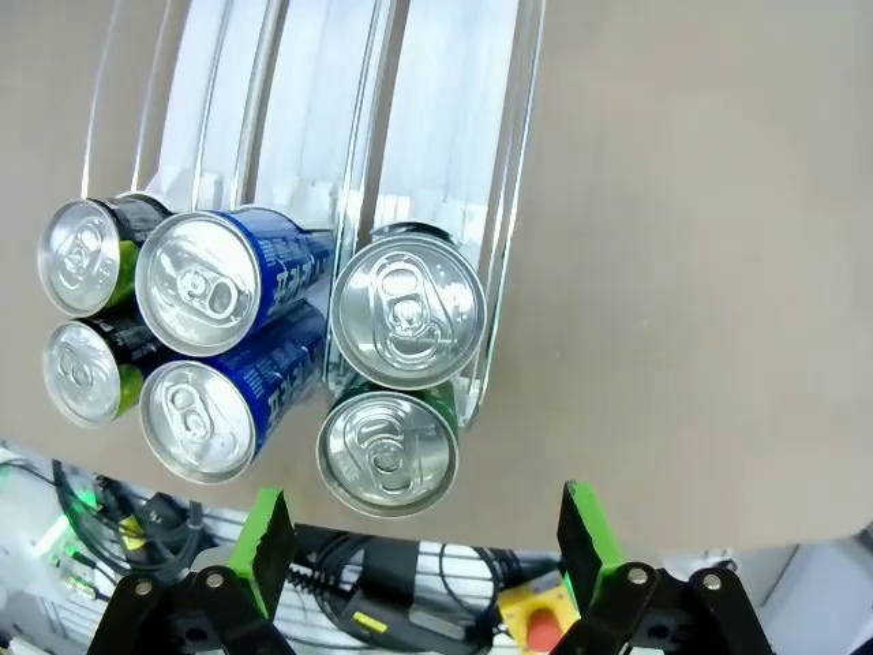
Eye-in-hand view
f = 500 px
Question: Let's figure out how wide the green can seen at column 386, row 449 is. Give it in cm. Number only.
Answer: 5.1

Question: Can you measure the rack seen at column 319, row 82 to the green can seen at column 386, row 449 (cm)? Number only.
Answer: 22.1

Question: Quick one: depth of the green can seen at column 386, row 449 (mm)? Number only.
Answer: 173

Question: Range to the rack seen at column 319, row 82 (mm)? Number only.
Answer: 266

